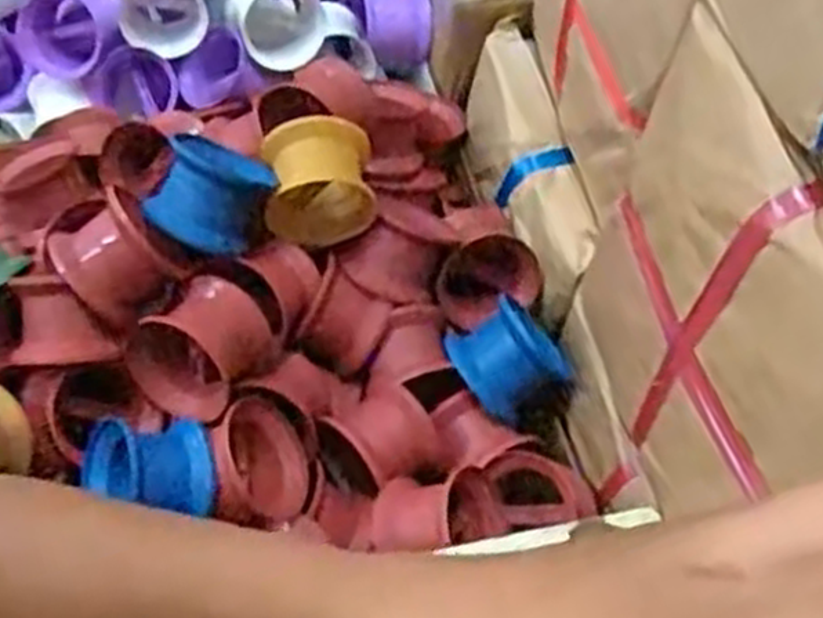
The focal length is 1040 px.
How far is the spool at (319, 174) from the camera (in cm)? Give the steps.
Edges: (318, 115), (318, 249)
Physical size ~ 13.3 cm
Size in pixels = 249 - 115 = 134 px
Distance from the camera = focal length * physical size / size in pixels = 1040 * 13.3 / 134 = 103.2 cm
